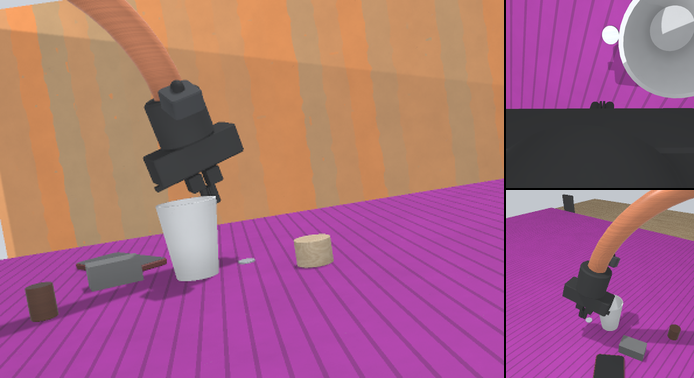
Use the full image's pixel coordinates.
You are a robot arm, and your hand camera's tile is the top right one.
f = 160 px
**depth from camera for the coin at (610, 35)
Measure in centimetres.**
18.1

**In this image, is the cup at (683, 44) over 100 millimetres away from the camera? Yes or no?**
Yes

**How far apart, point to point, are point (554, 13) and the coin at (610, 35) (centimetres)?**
7.3

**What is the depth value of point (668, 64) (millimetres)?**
138

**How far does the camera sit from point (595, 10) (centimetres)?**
17.7

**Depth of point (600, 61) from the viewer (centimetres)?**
20.2

